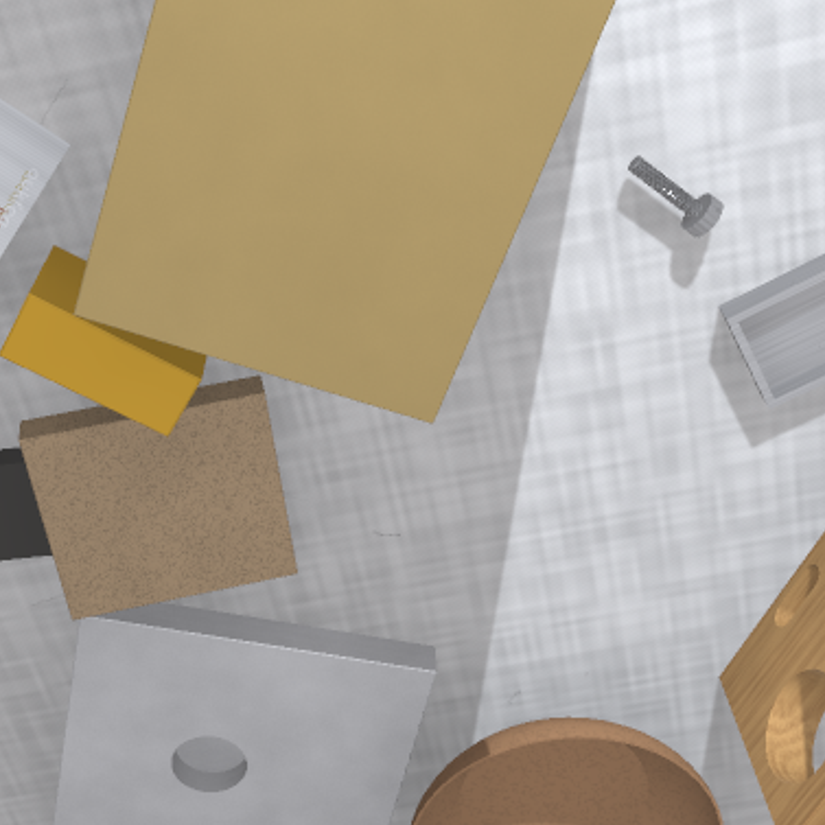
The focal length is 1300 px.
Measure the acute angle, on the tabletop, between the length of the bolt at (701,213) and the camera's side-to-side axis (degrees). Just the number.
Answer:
37
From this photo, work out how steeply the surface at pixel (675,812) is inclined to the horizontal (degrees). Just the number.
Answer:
43
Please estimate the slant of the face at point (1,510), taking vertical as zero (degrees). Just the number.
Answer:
90
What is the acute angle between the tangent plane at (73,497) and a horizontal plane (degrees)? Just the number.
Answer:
10
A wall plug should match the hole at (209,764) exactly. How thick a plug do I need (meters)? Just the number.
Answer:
0.032
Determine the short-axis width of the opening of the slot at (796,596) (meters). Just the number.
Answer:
0.012
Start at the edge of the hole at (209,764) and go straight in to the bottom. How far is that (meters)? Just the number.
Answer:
0.012
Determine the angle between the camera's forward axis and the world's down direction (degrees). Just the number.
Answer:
29
